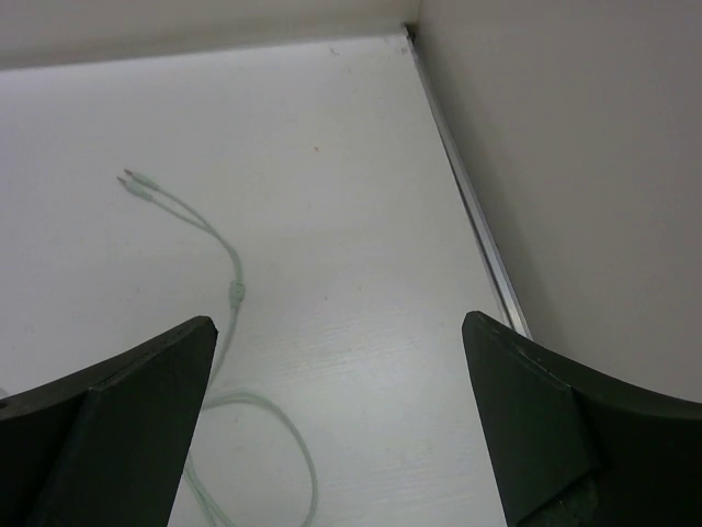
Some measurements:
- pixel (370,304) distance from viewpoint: 45 centimetres
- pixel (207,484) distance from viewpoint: 37 centimetres
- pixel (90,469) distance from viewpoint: 8 centimetres
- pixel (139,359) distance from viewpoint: 10 centimetres
